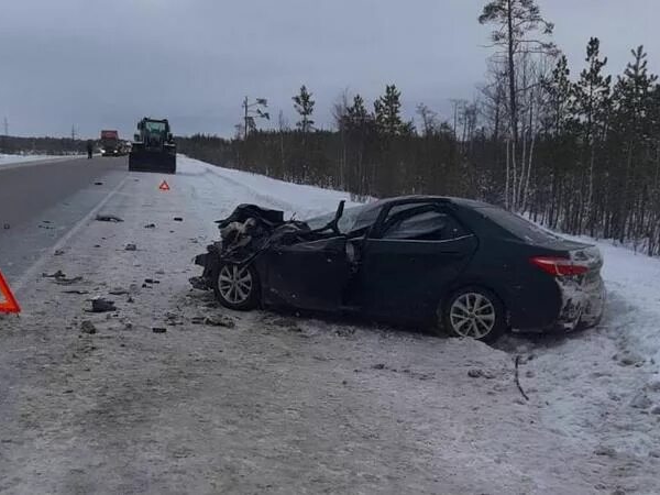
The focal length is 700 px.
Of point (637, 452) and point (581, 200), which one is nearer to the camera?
point (637, 452)

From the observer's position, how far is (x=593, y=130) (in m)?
33.2

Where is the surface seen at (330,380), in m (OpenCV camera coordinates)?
(0.00, 1.03, 5.48)

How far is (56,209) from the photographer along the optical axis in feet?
58.6

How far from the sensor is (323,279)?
7.05 metres

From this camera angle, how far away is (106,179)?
32466mm

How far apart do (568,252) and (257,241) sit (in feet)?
10.4

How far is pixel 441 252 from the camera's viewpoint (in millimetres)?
6765

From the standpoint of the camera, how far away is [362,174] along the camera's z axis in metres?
43.1

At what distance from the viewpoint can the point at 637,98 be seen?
31551 mm

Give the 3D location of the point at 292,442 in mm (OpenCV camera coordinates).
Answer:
(-226, 1165, 4205)

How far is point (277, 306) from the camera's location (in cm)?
744

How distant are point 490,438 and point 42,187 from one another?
24.4 meters

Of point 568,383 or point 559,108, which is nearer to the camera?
point 568,383

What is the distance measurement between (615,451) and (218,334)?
12.0 feet

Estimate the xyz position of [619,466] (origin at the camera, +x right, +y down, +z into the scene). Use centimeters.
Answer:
(170, 128, 408)

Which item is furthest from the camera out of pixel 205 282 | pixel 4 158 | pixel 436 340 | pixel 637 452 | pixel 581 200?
pixel 4 158

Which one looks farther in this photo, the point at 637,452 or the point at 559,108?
the point at 559,108

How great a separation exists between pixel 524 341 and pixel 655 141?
26.8 meters

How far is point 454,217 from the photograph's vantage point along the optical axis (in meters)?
6.94

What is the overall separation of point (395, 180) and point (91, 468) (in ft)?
122

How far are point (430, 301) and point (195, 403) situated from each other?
279cm

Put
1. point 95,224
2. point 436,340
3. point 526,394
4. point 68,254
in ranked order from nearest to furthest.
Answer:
point 526,394 → point 436,340 → point 68,254 → point 95,224
